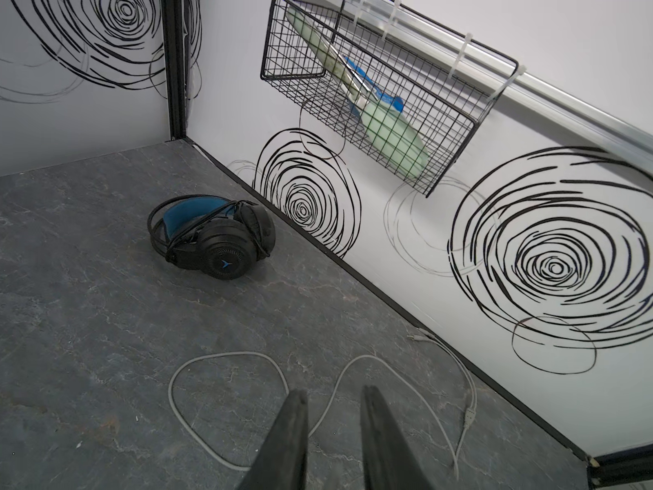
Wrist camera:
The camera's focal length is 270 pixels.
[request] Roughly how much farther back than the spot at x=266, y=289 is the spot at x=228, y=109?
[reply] around 17.4 centimetres
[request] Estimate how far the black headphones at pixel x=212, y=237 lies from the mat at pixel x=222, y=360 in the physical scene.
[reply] around 17.7 centimetres
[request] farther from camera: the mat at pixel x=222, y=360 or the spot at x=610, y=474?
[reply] the spot at x=610, y=474
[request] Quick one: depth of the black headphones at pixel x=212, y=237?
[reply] around 44.3 centimetres
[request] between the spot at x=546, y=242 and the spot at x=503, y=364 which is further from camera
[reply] the spot at x=503, y=364
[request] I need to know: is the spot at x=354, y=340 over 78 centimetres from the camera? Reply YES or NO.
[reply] NO
